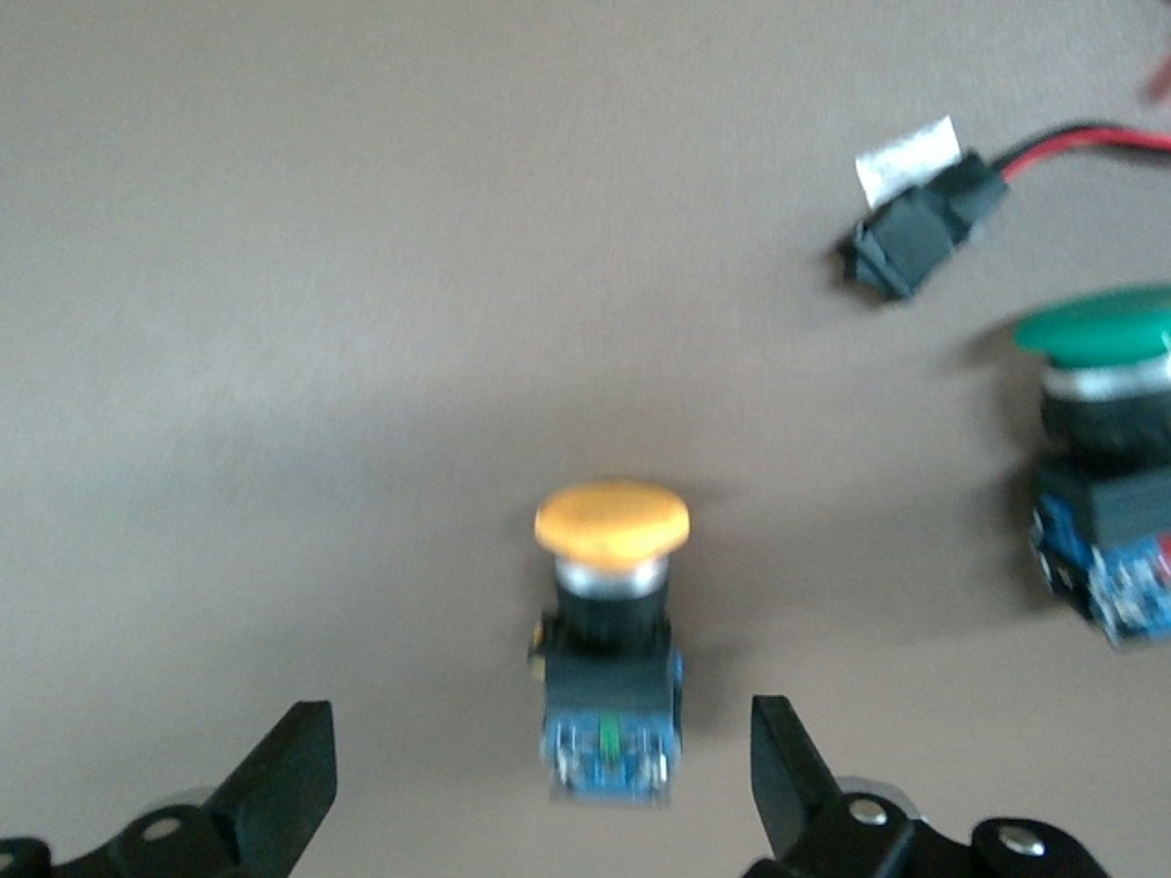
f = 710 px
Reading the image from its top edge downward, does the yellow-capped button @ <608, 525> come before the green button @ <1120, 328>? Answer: No.
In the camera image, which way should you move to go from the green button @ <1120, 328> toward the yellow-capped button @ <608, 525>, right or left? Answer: Left.
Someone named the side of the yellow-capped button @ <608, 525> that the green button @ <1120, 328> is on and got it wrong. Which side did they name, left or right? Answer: Left.
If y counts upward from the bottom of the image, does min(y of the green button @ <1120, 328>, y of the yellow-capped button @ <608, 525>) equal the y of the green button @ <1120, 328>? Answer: No.
